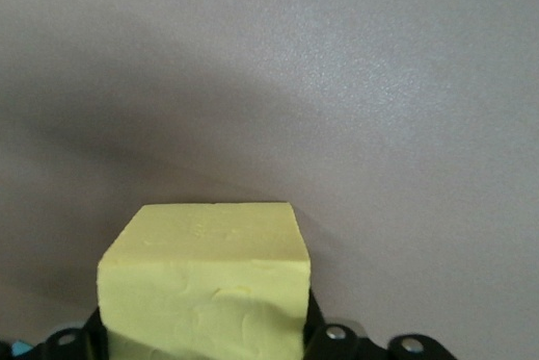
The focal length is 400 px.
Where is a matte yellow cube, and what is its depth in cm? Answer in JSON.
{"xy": [203, 283], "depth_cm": 11.5}
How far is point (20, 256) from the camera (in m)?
0.17
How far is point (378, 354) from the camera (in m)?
0.11
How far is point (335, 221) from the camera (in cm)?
16.7
